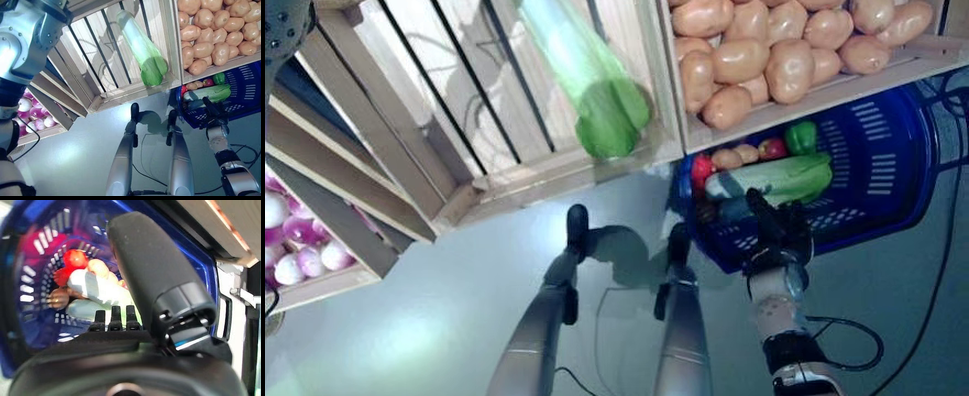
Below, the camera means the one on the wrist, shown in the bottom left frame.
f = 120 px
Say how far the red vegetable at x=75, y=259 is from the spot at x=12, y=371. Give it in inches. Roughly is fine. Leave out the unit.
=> 11
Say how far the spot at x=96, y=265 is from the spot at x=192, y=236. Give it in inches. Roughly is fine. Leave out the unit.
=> 10
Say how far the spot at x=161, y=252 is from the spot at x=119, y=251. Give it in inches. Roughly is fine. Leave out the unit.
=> 1
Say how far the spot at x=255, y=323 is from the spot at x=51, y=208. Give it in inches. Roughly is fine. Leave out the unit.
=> 65
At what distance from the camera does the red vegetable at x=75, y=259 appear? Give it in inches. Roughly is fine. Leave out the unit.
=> 13
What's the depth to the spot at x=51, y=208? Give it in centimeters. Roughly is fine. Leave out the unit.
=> 18
